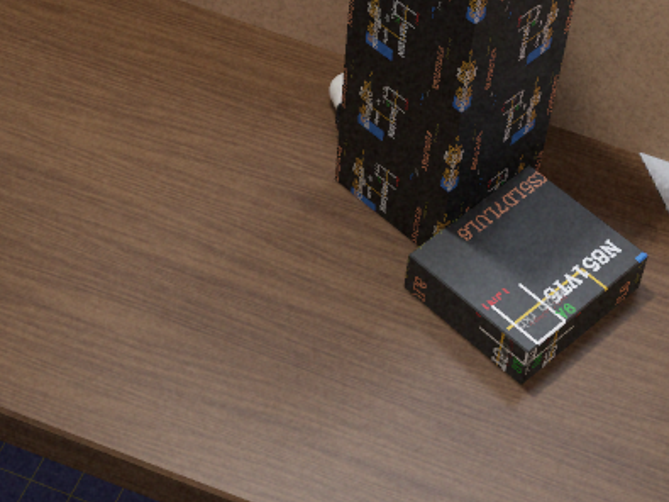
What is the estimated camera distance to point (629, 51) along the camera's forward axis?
0.873m

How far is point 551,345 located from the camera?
2.703 feet

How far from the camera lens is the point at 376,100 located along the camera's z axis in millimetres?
832

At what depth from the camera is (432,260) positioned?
0.838 m
